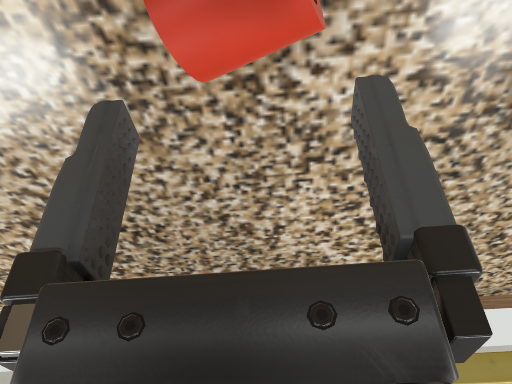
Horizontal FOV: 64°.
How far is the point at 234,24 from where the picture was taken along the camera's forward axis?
0.456ft

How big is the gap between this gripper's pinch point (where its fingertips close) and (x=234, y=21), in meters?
0.034

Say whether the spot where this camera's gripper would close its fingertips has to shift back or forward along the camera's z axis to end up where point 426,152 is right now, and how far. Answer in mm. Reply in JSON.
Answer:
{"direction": "back", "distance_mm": 30}

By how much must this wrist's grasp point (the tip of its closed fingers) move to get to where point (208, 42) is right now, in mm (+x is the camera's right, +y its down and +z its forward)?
(-12, -27, 16)

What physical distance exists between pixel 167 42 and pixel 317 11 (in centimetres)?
5.4

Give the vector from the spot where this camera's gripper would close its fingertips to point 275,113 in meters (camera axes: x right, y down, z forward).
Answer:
(0.016, -0.020, 0.111)

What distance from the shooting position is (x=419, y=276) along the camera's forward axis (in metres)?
0.068

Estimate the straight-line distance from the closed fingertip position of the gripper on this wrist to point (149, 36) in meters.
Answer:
0.098

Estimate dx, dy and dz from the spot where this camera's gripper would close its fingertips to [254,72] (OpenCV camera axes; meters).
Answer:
(0.004, -0.037, 0.088)

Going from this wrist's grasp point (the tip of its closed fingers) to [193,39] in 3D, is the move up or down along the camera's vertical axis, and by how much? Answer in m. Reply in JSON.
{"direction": "up", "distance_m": 0.028}

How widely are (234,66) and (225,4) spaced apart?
0.028 meters

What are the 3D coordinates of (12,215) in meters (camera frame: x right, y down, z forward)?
(-0.186, 0.018, 0.313)

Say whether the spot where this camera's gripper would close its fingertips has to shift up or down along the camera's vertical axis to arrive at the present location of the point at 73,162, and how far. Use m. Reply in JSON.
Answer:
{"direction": "down", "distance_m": 0.018}

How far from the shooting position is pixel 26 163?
267 millimetres

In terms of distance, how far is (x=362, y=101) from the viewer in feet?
0.368

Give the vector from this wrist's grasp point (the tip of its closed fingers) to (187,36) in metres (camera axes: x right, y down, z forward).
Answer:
(-0.019, -0.028, 0.015)

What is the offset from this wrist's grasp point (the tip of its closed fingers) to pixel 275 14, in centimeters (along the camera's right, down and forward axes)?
(1.1, -3.3, 0.9)

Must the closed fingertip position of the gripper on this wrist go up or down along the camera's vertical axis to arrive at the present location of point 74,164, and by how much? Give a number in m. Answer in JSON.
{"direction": "down", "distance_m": 0.019}

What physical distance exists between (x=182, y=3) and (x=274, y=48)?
3.7cm

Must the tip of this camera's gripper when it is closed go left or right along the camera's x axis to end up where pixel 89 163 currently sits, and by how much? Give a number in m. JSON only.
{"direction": "left", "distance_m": 0.039}
